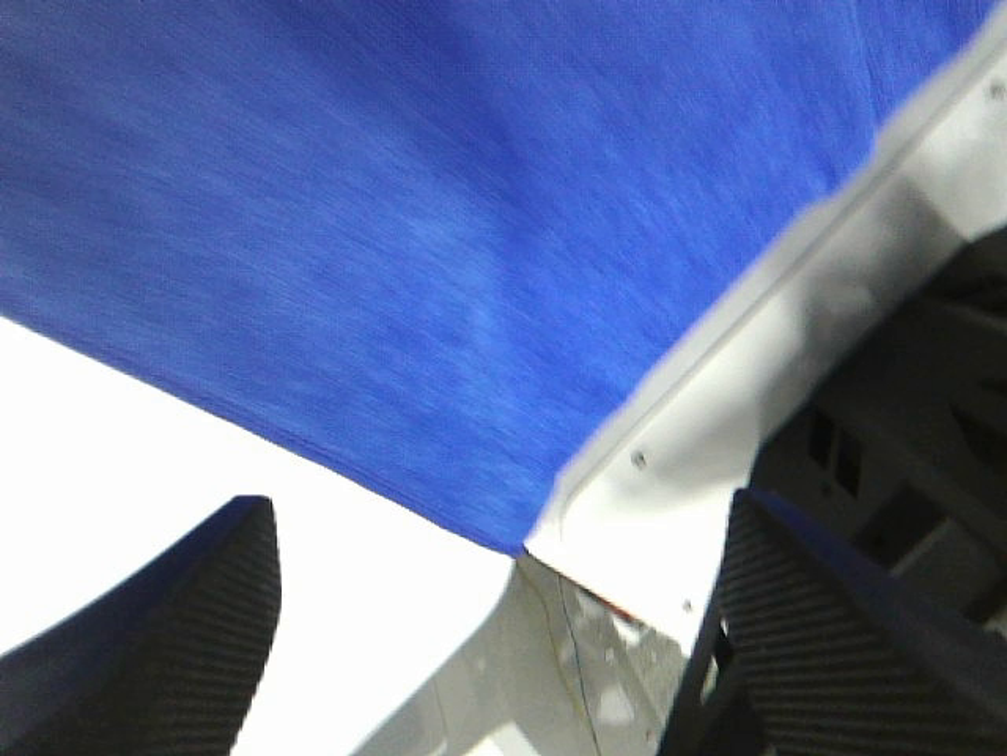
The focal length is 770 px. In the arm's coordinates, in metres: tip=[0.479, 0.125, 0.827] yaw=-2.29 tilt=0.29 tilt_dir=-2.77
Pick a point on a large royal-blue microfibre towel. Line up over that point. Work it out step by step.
Large royal-blue microfibre towel: at (394, 238)
Going straight down, the gripper lands at: (404, 301)
Offset right in the picture ≈ -0.002 m
Offset up in the picture ≈ 0.017 m
Picture right, in the arm's axes = (cos(yaw), sin(yaw)) = (cos(-2.29), sin(-2.29)) = (-0.659, -0.752)
Picture up, in the arm's axes = (-sin(yaw), cos(yaw)) = (0.752, -0.659)
Move = offset right × picture right + offset up × picture up = -0.002 × (-0.659, -0.752) + 0.017 × (0.752, -0.659) = (0.014, -0.010) m
New position = tip + move = (0.479, 0.125) + (0.014, -0.010) = (0.493, 0.115) m
Length of the move = √(0.014² + (-0.010)²) = 0.017 m
Lined up already (within 0.02 m)? 0.017 < 0.02, so yes
